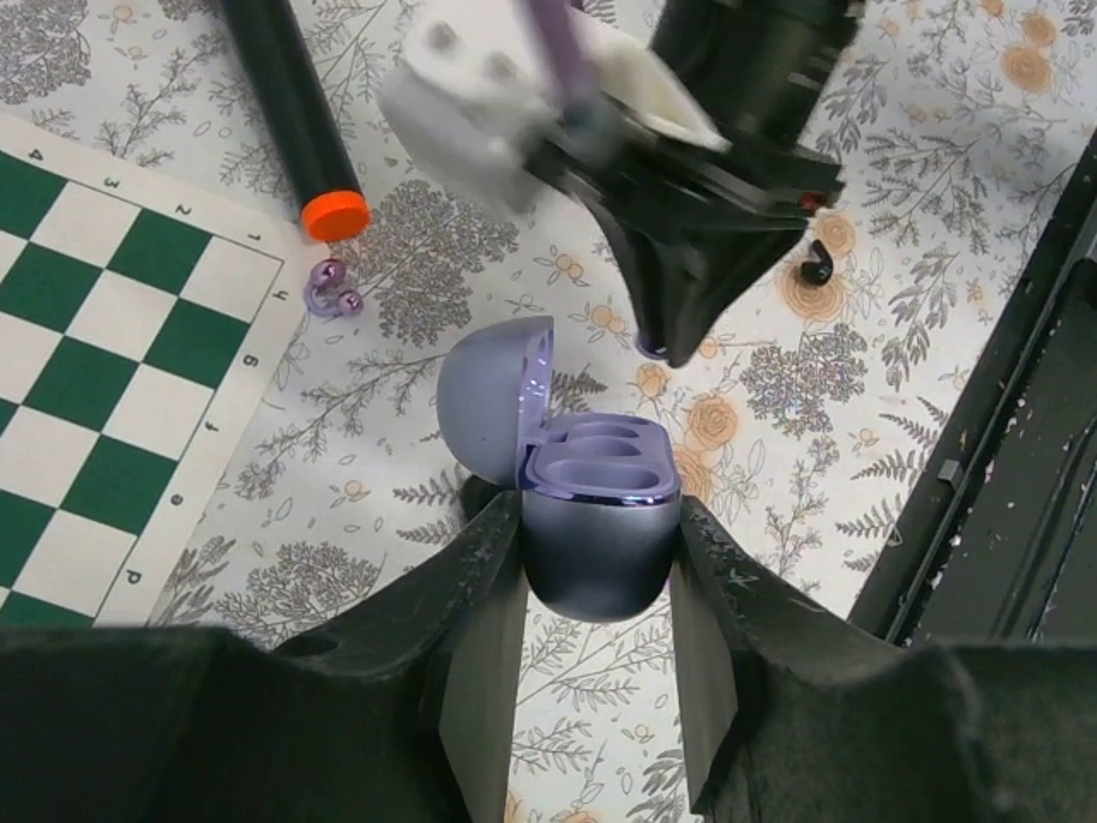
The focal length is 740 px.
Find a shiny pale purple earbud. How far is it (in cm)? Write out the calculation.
Pixel: (329, 304)
Edges: (316, 266), (341, 315)
Size in pixels = sqrt((341 - 316)^2 + (315 - 266)^2) = 55 px
True size: about 2.7 cm
Distance from the camera = focal length * true size / size in pixels = 740 * 2.7 / 55 = 36.3 cm
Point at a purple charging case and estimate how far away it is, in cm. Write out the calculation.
Pixel: (587, 463)
Edges: (490, 326), (652, 601)
Size in pixels = sqrt((652 - 490)^2 + (601 - 326)^2) = 319 px
True size: about 5.4 cm
Distance from the camera = focal length * true size / size in pixels = 740 * 5.4 / 319 = 12.5 cm
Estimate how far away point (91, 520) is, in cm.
32.6
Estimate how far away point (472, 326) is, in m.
0.387
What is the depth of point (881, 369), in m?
0.427
